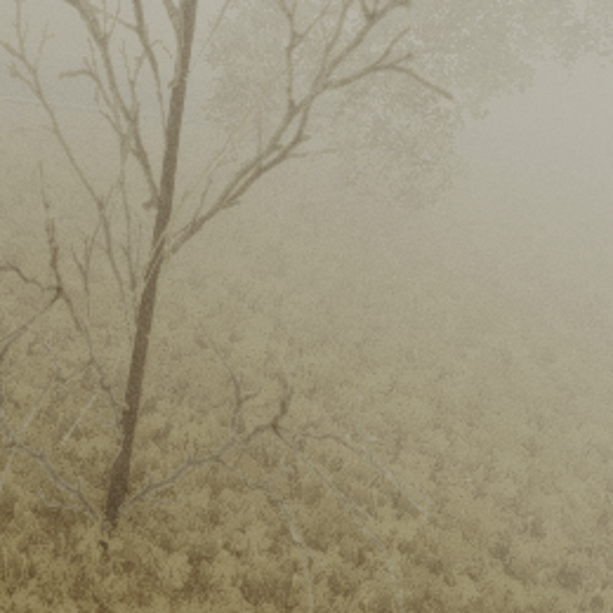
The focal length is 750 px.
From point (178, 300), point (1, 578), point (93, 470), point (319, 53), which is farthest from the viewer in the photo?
point (319, 53)

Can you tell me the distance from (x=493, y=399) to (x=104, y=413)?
700cm

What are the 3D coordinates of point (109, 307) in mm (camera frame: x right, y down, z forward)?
(-3620, -44, 13758)

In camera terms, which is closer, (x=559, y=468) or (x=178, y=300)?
(x=559, y=468)

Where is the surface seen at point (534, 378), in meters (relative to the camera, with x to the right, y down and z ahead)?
(4.33, 1.28, 14.87)

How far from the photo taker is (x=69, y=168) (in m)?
19.2

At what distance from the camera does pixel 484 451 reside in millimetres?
12495

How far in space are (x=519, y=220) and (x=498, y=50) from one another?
7.57 m

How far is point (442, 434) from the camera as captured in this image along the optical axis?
12.3 m

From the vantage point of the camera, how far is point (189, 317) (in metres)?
13.8

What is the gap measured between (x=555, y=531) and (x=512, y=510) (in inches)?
34.8

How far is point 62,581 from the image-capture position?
8634 mm

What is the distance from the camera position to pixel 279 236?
59.3ft

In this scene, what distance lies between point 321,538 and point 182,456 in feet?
6.93

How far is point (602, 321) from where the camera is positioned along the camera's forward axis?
19451 mm

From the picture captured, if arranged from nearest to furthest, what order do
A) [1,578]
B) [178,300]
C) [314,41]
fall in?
1. [1,578]
2. [178,300]
3. [314,41]

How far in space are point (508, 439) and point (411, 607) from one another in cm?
382

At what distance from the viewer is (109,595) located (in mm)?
8478

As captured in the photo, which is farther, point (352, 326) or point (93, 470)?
point (352, 326)

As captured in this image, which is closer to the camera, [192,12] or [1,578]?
[192,12]
